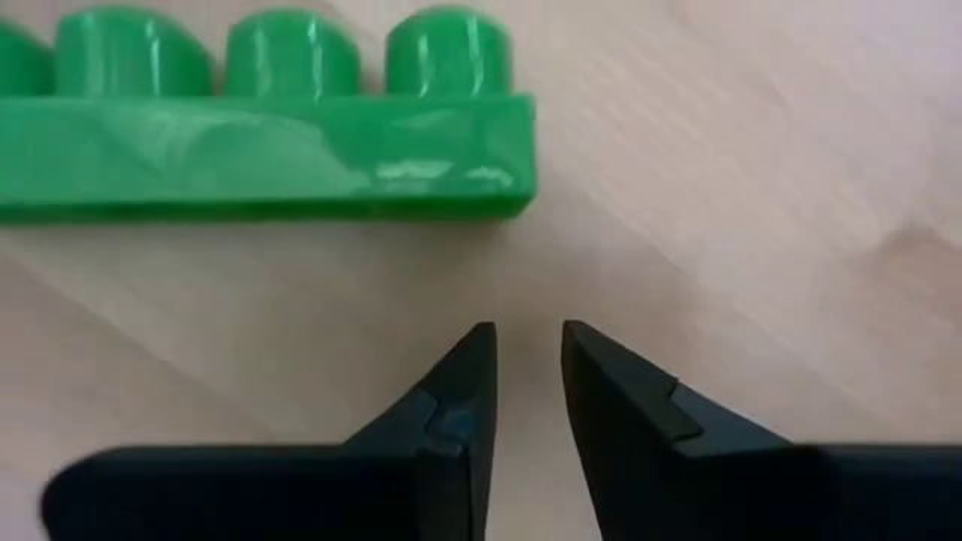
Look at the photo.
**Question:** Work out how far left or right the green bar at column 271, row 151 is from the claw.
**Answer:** Looks like 4.6 cm left.

